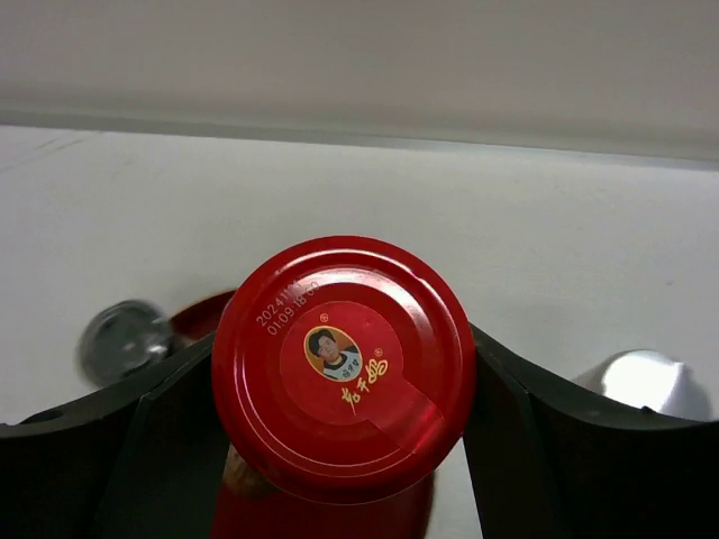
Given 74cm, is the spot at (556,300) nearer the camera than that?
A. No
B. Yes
B. Yes
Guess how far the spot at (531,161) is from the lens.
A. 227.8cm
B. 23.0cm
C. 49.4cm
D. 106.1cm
C. 49.4cm
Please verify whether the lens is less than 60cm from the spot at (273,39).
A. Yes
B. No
A. Yes
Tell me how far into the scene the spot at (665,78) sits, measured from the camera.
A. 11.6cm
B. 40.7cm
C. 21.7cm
B. 40.7cm
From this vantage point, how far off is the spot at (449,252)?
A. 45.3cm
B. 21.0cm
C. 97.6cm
A. 45.3cm
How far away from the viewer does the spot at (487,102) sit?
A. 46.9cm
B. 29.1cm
A. 46.9cm
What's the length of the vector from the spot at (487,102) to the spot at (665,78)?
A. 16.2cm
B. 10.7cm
A. 16.2cm
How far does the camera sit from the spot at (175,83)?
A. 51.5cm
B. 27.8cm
A. 51.5cm
